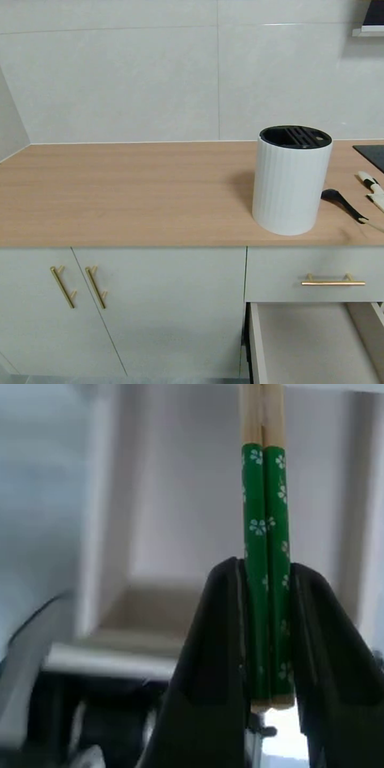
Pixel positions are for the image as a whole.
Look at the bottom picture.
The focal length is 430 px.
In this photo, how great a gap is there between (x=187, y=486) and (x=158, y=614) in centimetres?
20.4

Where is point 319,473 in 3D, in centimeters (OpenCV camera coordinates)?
(19.5, -15.7, 64.3)

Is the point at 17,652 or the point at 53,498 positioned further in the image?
the point at 53,498

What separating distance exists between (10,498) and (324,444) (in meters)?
0.847

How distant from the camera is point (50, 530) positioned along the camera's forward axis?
114.9cm

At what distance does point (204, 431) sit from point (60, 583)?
648 mm

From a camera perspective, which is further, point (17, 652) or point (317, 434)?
point (17, 652)

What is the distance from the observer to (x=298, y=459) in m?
0.645

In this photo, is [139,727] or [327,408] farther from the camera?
[139,727]

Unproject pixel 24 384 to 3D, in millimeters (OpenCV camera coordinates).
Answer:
(-207, -238, 559)

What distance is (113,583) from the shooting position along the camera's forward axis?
23.76 inches

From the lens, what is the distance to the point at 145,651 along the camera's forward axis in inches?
20.97

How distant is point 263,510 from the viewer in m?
0.117

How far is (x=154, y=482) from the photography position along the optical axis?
2.213ft

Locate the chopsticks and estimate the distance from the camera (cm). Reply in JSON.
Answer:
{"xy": [263, 549], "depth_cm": 11.4}

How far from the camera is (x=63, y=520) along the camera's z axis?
1.141m

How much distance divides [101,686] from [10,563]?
500 millimetres

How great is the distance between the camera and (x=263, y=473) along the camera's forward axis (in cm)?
12.1
